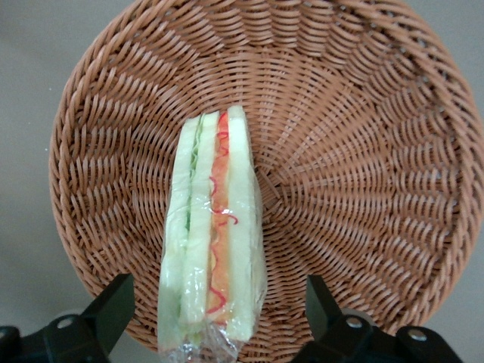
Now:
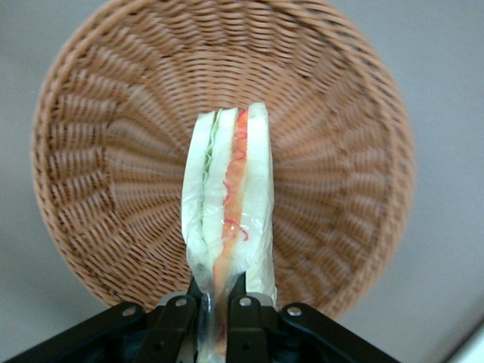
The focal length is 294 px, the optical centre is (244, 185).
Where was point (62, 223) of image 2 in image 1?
[79, 237]
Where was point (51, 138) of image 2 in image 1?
[73, 142]
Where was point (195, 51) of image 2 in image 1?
[236, 52]
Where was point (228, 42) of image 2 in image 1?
[275, 44]
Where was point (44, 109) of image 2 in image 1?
[67, 110]
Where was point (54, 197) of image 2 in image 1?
[73, 209]
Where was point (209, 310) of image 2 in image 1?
moved
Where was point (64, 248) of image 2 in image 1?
[81, 266]
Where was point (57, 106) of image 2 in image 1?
[81, 107]
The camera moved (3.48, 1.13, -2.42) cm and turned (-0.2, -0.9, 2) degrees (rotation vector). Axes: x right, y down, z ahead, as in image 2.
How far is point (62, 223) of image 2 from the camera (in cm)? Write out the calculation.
Same point in image 1: (79, 237)
Lens distortion: small
Corrected for the turn = (79, 237) rotated by (0.2, 0.9, -2) degrees = (87, 241)
Shift in x = 87 - 62 = 25 px
Pixels from centre = 87 - 244 = -157 px
Depth = (focal length * move right - pixels from centre * move ahead) / shift = (294 * 3.48 - (-157) * (-2.42)) / 25 = (1023.12 - 379.94) / 25 = 643.18 / 25 = 25.7 cm
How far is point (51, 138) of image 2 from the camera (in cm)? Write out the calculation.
Same point in image 1: (73, 142)
Lens distortion: small
Corrected for the turn = (73, 142) rotated by (0.2, 0.9, -2) degrees = (78, 147)
Shift in x = 78 - 51 = 27 px
Pixels from centre = 78 - 244 = -166 px
Depth = (focal length * move right - pixels from centre * move ahead) / shift = (294 * 3.48 - (-166) * (-2.42)) / 27 = (1023.12 - 401.72) / 27 = 621.4 / 27 = 23.0 cm
